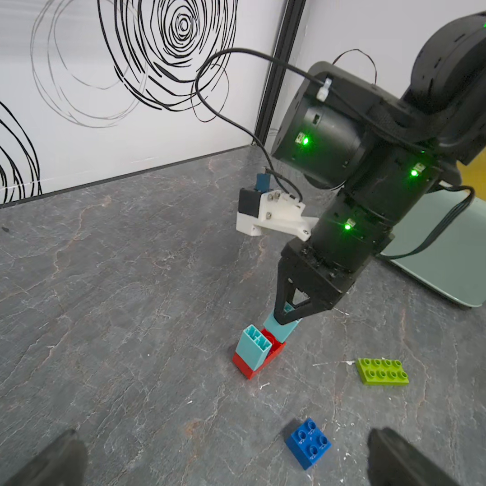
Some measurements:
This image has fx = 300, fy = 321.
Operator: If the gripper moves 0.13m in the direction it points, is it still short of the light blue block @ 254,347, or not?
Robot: Yes.
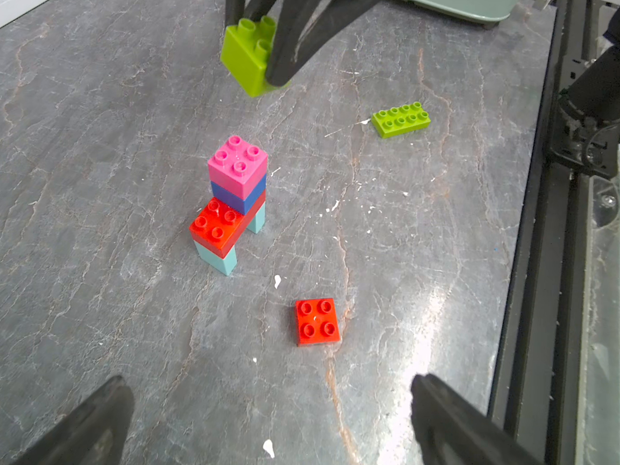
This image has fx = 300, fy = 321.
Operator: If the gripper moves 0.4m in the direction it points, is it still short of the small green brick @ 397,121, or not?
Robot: No.
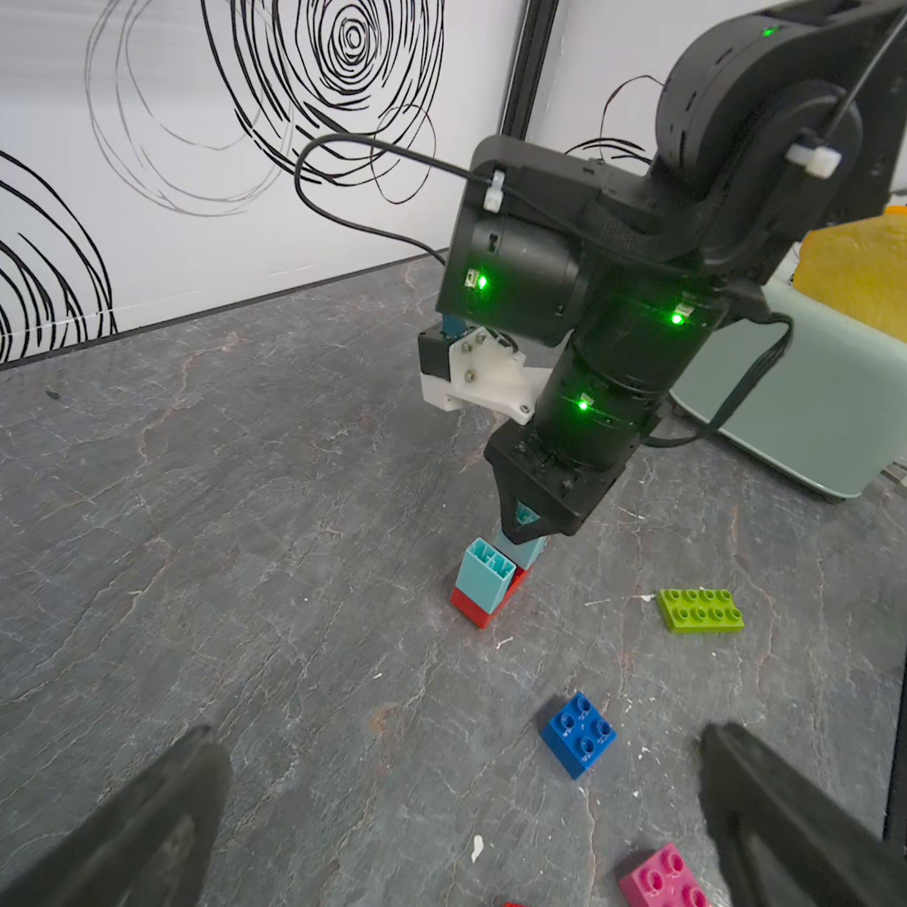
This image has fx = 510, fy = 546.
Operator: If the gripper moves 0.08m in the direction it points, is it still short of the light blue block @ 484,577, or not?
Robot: Yes.
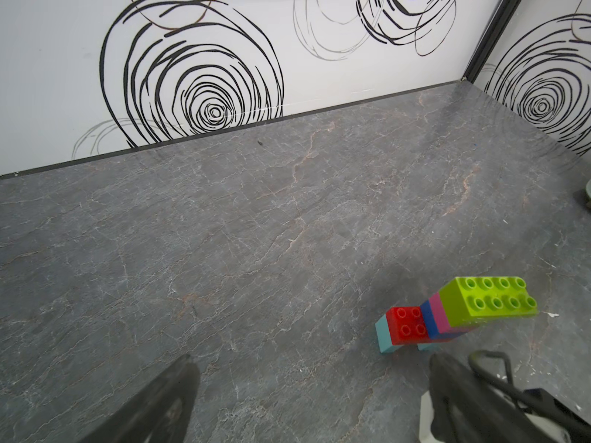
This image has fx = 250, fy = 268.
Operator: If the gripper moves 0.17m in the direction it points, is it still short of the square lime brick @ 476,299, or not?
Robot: No.
